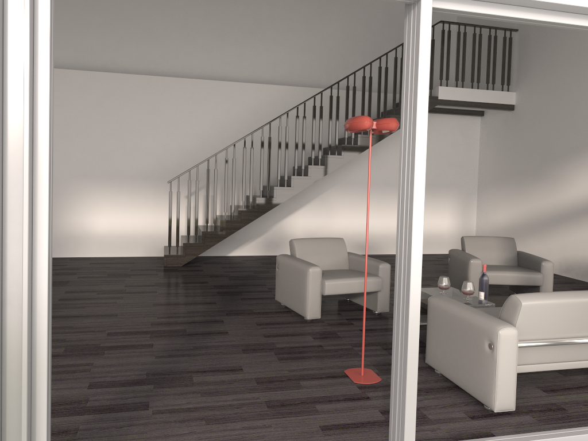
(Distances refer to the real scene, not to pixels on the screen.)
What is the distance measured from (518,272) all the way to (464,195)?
4.48 m

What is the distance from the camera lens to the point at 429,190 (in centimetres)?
974

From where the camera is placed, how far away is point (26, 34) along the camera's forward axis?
1801 millimetres

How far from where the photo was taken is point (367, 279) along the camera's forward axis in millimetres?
5026

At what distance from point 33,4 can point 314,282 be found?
354 cm

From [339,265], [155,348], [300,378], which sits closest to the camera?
[300,378]

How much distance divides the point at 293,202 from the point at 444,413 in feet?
20.5

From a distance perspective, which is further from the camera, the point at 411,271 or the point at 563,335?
the point at 563,335

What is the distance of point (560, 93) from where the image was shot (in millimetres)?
7935

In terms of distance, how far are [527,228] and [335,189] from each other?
3329 millimetres

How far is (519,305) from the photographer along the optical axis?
3003 mm

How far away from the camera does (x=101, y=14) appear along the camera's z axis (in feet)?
29.8

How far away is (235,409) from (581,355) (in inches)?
87.2

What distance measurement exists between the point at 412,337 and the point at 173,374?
191 centimetres

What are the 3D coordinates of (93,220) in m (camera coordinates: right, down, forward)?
(-3.26, 0.32, 8.27)

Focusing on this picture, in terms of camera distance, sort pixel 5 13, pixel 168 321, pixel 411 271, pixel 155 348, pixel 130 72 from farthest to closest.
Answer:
1. pixel 130 72
2. pixel 168 321
3. pixel 155 348
4. pixel 411 271
5. pixel 5 13

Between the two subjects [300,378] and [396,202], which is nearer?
[300,378]

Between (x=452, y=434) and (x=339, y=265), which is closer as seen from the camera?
(x=452, y=434)

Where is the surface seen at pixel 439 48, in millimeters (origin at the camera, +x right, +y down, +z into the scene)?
(3073, -3214, 10741)

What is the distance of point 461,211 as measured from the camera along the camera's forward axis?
993 cm

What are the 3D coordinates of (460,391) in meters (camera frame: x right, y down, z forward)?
(1.09, 1.25, 3.34)

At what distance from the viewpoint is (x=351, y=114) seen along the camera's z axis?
9.27 meters

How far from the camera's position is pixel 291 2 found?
9915mm
